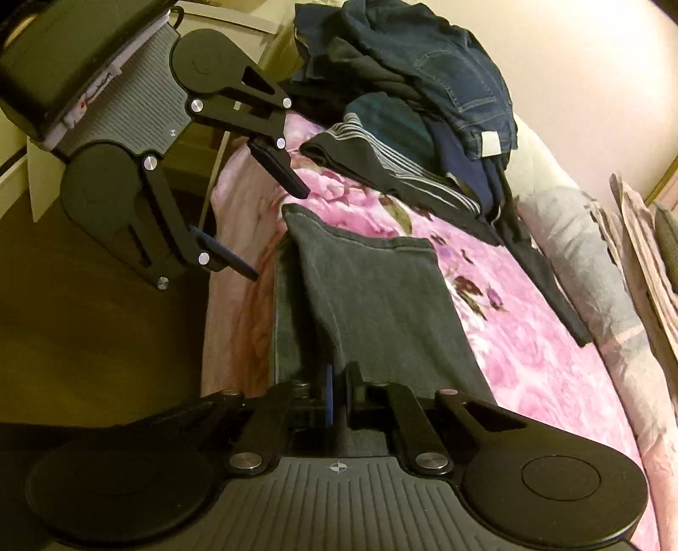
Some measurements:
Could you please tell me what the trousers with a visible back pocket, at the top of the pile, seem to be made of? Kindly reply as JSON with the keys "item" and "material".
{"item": "trousers", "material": "denim"}
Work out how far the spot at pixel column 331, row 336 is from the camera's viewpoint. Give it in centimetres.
14.2
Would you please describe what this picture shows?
Two black robotic grippers are at a bed with a floral cover, one of them at a piece of dark grey fabric, with a pile of dark clothes lying further back.
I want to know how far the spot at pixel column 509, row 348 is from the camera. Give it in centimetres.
25.9
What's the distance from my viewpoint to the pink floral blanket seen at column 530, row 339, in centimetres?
29.9
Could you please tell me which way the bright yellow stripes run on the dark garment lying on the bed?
The stripes on that dark garment are actually white or pale grey, not bright yellow, and they run lengthwise along it.
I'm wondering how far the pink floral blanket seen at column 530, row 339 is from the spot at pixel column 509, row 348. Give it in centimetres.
6.6
